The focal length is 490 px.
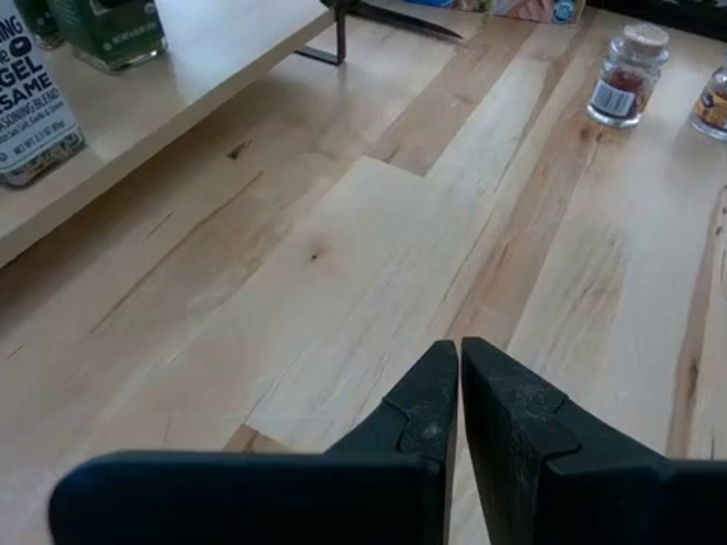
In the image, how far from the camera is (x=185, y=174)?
1.004 feet

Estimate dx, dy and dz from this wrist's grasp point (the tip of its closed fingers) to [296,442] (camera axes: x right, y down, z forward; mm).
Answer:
(-47, 50, 95)

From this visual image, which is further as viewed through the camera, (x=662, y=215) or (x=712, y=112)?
(x=712, y=112)

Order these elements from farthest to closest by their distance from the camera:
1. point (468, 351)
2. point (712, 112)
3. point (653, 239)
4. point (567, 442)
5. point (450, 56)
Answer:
1. point (450, 56)
2. point (712, 112)
3. point (653, 239)
4. point (468, 351)
5. point (567, 442)

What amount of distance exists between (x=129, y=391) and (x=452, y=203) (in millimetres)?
194

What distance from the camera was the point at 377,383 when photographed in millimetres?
219

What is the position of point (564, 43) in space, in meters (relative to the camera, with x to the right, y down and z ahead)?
(0.179, -0.205, 0.423)

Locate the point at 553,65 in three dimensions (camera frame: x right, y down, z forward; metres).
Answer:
(0.159, -0.173, 0.398)

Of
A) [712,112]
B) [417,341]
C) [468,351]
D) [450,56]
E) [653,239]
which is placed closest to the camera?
[468,351]

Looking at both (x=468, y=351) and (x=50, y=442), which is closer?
(x=468, y=351)

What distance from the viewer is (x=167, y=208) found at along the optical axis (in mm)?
288

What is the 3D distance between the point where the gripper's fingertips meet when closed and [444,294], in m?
0.143

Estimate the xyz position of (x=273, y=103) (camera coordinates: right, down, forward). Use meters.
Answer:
(-0.063, -0.120, 0.355)

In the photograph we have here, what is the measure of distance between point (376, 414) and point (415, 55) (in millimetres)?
391

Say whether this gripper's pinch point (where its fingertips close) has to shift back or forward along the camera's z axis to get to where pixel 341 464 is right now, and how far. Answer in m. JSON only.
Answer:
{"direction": "back", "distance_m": 0.073}

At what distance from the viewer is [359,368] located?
224 mm

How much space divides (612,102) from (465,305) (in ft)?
0.670

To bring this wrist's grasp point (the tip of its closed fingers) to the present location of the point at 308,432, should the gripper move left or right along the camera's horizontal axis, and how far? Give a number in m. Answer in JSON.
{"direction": "left", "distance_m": 0.043}

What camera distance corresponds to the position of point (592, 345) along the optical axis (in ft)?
0.754

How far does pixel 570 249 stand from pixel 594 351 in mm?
67

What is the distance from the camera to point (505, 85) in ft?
1.233

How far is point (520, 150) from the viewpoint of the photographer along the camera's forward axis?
1.066 ft

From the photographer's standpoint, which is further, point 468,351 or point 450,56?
point 450,56

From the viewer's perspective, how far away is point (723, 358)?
225mm

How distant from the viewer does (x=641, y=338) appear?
0.232 m

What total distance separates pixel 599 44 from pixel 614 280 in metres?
0.279

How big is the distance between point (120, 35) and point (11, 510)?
23.8 cm
